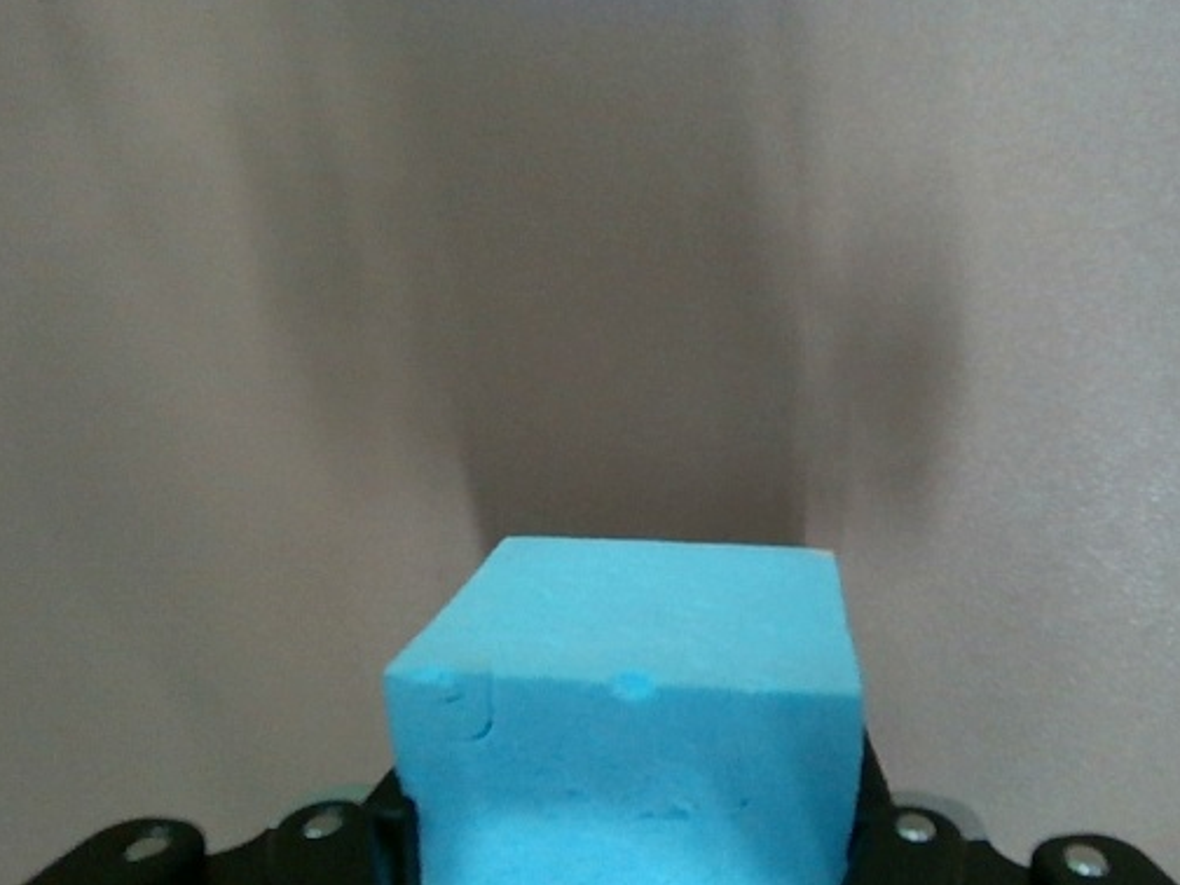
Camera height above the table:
18 centimetres
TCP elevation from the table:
4 centimetres
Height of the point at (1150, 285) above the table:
0 centimetres
